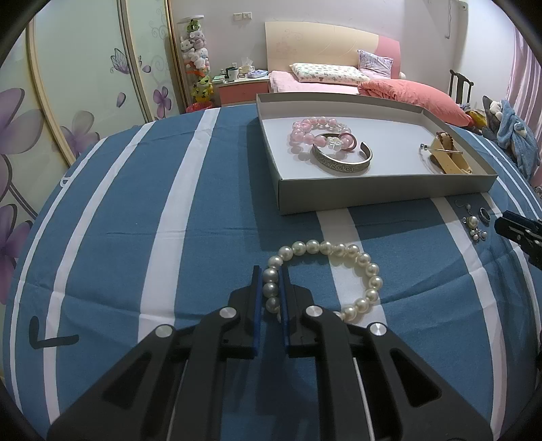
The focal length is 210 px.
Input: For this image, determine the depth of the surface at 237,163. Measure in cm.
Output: About 20.8 centimeters
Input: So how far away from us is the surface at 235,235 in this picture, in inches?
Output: About 5.9 inches
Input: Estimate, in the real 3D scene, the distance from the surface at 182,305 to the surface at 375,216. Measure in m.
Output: About 0.159 meters
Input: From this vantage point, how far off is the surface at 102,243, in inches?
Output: About 5.8 inches
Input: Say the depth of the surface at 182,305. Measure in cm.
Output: About 11.7 centimeters
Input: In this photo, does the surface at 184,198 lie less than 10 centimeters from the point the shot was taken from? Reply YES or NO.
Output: NO
